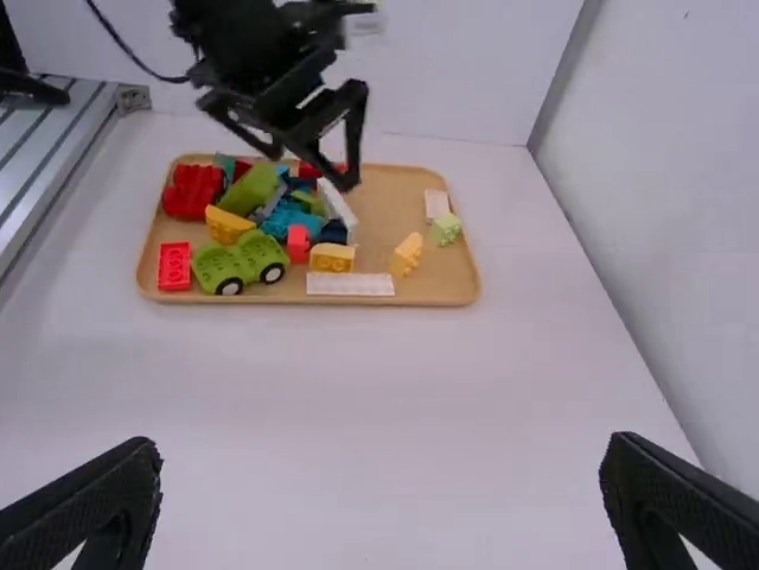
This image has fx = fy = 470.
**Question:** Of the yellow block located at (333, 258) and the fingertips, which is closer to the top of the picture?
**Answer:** the yellow block located at (333, 258)

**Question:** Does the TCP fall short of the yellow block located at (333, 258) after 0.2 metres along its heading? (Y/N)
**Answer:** Y

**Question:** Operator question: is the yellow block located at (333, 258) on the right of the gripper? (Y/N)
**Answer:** N

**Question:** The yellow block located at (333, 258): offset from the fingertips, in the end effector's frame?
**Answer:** left 0.055 metres / down 0.121 metres / forward 0.410 metres

